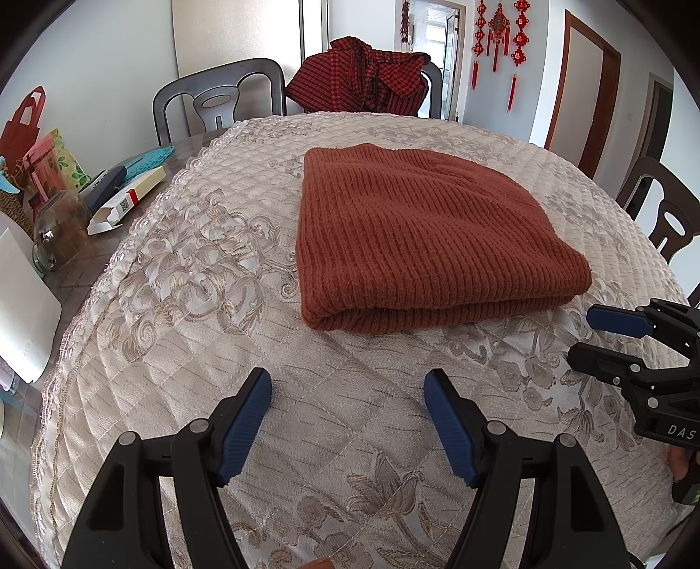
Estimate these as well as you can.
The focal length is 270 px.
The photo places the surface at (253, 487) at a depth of 84 millimeters.
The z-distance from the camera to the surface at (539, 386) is 110 millimeters.
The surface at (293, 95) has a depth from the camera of 610 millimeters.
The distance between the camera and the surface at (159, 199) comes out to 240 millimeters.
